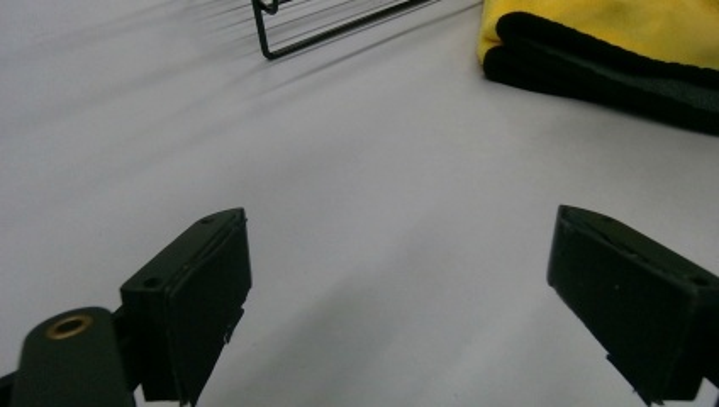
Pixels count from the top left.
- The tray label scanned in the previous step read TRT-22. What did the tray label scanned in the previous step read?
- The tray label read TRT-22.
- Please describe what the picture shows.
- The picture shows two dark gripper jaws held open over a pale surface, with part of a black wire frame and a yellow fabric item with black edging at the top.
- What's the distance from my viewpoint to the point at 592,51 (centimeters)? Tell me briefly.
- Roughly 21.4 cm.
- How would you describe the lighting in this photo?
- Rather dim, with soft shadows
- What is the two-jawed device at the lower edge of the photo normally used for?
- It is normally used for grasping and holding objects.
